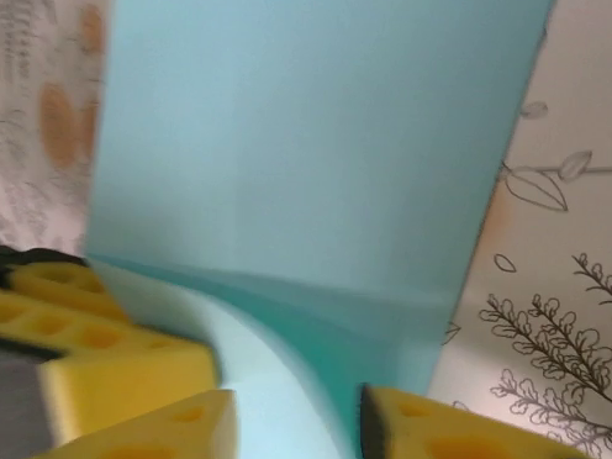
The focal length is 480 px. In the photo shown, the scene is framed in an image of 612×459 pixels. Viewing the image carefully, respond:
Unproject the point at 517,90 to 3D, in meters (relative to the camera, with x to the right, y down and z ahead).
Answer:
(0.039, -0.026, 0.090)

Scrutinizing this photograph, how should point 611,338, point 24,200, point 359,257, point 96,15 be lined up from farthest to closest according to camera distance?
1. point 24,200
2. point 96,15
3. point 359,257
4. point 611,338

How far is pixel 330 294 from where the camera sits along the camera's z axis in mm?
126

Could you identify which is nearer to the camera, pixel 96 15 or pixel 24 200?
pixel 96 15

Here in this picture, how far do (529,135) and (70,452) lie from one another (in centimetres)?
9.2

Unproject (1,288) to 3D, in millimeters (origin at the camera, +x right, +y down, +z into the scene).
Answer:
(-86, 17, 133)

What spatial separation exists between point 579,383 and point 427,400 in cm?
3.3

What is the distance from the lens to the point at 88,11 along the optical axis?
0.183m

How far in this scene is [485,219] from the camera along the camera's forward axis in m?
0.098

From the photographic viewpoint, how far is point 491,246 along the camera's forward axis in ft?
0.322

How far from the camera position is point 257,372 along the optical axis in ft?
0.421

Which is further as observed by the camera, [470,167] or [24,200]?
[24,200]

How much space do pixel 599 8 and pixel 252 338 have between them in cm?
10.0

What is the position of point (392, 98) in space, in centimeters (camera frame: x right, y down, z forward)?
(1.9, -2.9, 10.6)

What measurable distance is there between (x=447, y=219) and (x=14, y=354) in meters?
0.094

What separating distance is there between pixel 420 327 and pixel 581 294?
36 mm

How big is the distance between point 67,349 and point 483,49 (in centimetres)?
10.5

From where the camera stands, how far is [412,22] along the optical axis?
10.0 centimetres

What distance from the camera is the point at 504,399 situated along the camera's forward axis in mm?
103

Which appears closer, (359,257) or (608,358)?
(608,358)

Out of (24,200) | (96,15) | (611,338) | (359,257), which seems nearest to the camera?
(611,338)

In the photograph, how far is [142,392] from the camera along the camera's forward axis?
4.28 inches

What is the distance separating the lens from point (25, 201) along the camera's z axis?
263 mm
